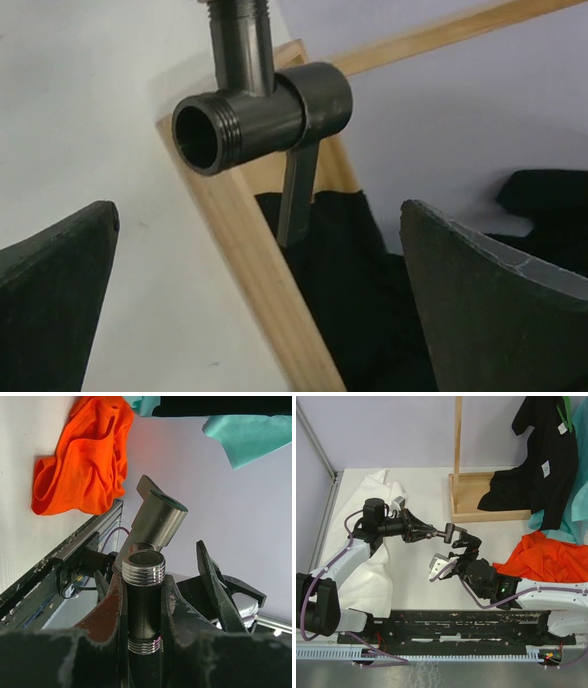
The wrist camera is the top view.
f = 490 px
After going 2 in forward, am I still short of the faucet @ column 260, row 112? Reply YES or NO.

NO

